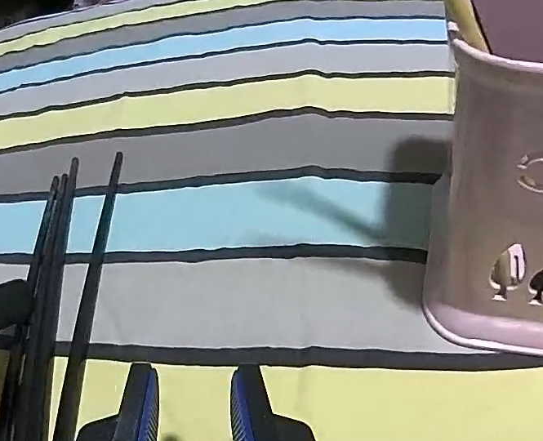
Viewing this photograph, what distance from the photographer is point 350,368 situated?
0.571ft

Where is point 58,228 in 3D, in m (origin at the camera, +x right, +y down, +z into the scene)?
(-0.113, 0.003, 0.252)

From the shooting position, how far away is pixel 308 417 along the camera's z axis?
0.16 m

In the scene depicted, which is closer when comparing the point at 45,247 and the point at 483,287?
the point at 483,287

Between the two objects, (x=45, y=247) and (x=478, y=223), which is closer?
(x=478, y=223)

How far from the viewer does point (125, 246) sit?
0.772 ft

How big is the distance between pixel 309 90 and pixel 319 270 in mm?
146

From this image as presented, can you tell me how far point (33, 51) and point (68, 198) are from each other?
0.29 meters

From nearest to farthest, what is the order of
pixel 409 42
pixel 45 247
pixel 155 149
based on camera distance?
pixel 45 247 < pixel 155 149 < pixel 409 42

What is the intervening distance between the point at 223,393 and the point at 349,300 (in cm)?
6.1

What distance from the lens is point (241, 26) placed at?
16.10 inches

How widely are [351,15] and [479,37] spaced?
312 millimetres

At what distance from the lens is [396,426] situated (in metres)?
0.15

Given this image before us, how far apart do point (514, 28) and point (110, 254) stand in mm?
197

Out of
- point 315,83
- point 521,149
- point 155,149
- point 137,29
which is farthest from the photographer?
point 137,29

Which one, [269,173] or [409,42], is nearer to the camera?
[269,173]

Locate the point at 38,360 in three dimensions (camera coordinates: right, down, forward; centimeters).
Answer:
(-9.8, 5.9, 19.1)

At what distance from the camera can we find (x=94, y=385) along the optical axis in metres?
0.18

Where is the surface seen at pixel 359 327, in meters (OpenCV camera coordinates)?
(0.034, 0.040, 0.187)

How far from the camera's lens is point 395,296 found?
0.19 m

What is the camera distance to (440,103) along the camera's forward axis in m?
0.29

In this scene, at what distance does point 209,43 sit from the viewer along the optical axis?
392mm

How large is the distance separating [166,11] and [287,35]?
165 millimetres
